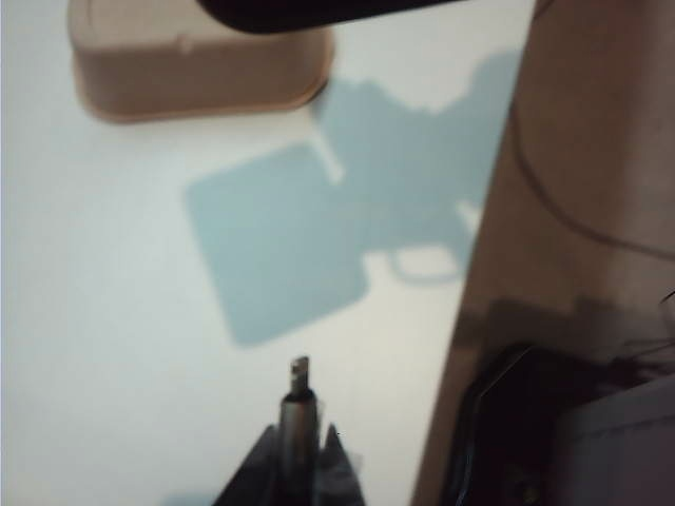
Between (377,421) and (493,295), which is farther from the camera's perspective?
(493,295)

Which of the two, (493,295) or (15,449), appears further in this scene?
(493,295)

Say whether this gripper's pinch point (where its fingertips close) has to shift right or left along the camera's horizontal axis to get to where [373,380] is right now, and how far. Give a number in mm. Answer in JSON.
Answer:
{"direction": "right", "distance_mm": 26}

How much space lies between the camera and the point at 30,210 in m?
0.324

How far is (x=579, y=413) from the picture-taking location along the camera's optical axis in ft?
2.589

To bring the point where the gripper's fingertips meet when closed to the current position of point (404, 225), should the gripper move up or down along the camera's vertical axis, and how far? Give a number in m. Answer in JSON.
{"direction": "up", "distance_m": 0.058}

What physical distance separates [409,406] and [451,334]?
5.2cm

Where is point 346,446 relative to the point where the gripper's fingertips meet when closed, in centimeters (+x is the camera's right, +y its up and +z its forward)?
(0.9, -7.3, 18.2)

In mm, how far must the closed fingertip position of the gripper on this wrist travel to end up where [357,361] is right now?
201

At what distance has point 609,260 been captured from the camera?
3.743ft

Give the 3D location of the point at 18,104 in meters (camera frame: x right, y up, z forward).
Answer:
(-0.241, 0.110, 0.352)

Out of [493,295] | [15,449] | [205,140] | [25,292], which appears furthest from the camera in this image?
[493,295]

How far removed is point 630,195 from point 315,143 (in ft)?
3.705

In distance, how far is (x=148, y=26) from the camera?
0.314 m

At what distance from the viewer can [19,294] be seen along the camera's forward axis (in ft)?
0.998

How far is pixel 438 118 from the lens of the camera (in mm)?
352

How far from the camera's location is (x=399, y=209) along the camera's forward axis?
0.328 meters

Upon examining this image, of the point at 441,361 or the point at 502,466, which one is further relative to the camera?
the point at 502,466

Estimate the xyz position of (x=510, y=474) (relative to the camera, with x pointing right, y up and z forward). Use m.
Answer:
(0.283, -0.380, 0.829)

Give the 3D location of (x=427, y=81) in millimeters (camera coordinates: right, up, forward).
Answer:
(61, 130, 362)

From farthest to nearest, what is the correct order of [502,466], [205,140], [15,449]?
[502,466], [205,140], [15,449]

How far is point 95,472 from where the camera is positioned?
10.63 inches

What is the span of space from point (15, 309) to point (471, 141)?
32.3 centimetres

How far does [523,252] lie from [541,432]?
0.442m

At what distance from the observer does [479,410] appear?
0.871 meters

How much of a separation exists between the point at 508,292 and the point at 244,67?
0.933 meters

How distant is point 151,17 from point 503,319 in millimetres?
961
